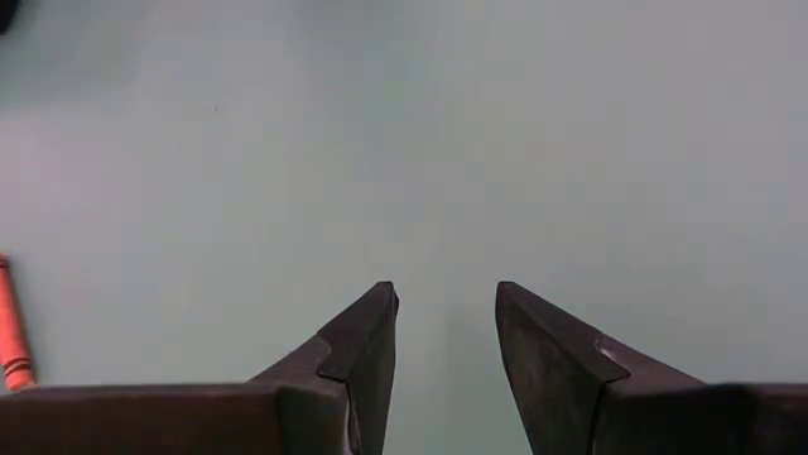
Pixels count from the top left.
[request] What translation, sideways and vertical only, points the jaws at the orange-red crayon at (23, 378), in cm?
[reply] 18.4 to the left / 7.0 down
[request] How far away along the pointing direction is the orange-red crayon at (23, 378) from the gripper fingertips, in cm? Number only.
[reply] 5.2
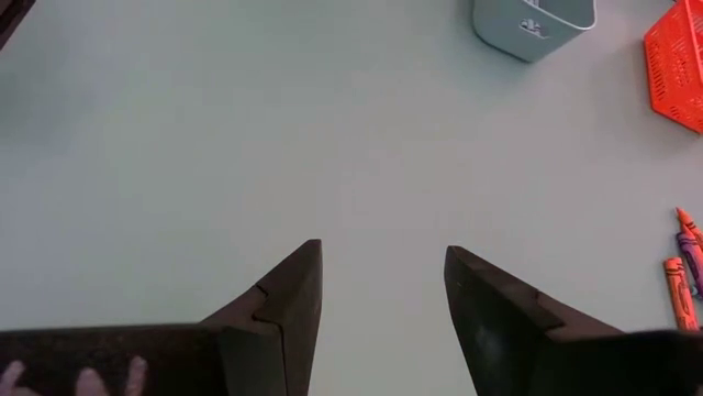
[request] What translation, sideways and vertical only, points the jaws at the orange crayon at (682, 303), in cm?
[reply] 28.7 to the right / 14.6 down
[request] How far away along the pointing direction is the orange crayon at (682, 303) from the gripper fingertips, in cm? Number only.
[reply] 17.3
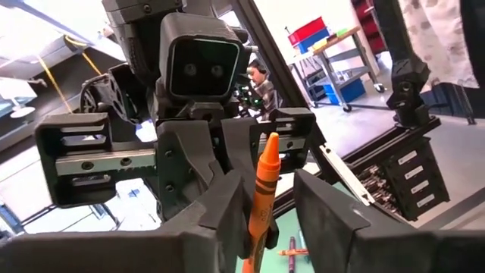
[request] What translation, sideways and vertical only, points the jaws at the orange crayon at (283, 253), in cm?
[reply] 6.0 to the right / 29.4 down
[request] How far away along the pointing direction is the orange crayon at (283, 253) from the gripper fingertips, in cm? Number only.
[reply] 25.2
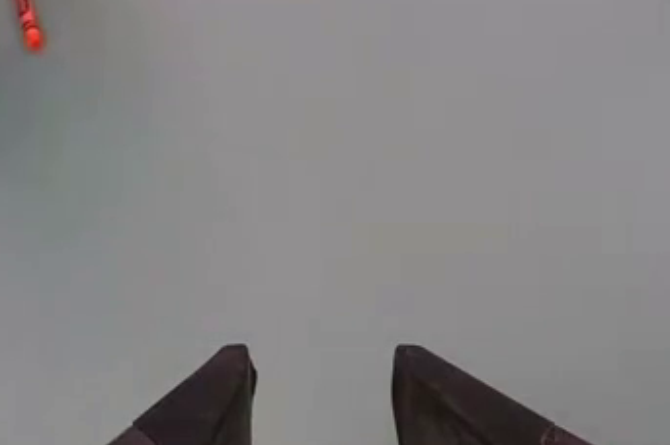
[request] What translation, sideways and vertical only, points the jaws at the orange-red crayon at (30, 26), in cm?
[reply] 13.9 to the left / 6.2 up
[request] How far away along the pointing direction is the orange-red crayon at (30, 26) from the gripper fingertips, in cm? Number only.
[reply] 27.4
